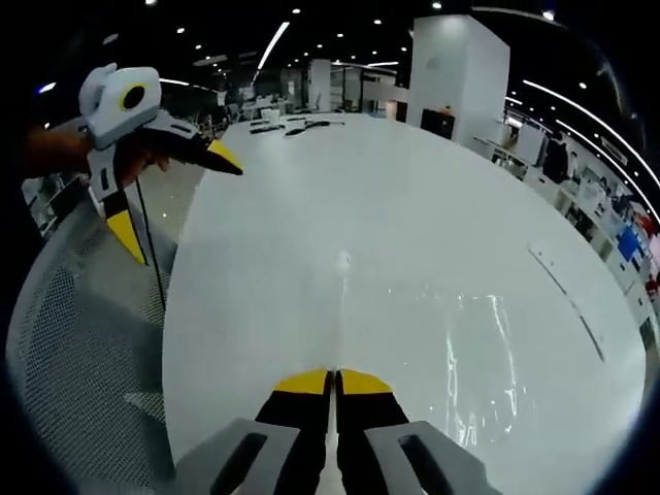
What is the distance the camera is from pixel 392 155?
0.59 m

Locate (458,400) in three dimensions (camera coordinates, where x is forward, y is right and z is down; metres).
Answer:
(0.140, 0.112, 0.117)

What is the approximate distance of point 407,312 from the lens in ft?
0.69

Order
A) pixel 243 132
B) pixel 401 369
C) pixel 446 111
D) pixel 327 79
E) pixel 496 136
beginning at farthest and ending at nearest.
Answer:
pixel 327 79, pixel 446 111, pixel 496 136, pixel 243 132, pixel 401 369

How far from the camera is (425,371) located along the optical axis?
6.39 inches

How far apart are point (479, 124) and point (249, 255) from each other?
2.87 metres

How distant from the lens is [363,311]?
0.21 m

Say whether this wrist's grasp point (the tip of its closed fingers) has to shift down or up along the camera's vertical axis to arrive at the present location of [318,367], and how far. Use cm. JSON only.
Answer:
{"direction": "down", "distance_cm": 3.0}

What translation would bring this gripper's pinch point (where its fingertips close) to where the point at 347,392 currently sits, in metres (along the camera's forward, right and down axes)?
(-0.042, -0.004, 0.000)

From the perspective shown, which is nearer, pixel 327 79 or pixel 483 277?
pixel 483 277

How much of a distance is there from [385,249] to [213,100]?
5.85m

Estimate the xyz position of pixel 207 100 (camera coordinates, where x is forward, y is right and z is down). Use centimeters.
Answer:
(345.8, -293.3, -398.2)

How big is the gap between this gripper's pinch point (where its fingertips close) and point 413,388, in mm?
77

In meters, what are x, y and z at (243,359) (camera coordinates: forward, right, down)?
(0.170, -0.076, 0.082)

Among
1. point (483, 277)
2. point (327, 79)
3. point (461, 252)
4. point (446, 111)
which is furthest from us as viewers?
point (327, 79)

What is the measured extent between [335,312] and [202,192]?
386 millimetres

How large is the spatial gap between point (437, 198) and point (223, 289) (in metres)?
0.42

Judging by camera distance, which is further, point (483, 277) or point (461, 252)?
point (461, 252)

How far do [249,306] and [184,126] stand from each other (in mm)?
204

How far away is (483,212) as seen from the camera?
1.257 ft

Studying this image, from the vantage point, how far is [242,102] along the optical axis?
3.91m

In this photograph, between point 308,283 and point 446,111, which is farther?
point 446,111

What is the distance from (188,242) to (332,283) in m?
0.22

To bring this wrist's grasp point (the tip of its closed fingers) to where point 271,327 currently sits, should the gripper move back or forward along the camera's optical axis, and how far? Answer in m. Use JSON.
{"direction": "forward", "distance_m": 0.068}

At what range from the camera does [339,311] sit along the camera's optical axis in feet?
0.69

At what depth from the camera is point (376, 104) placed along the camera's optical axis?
4741 mm

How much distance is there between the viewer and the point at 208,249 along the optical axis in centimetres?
26.6
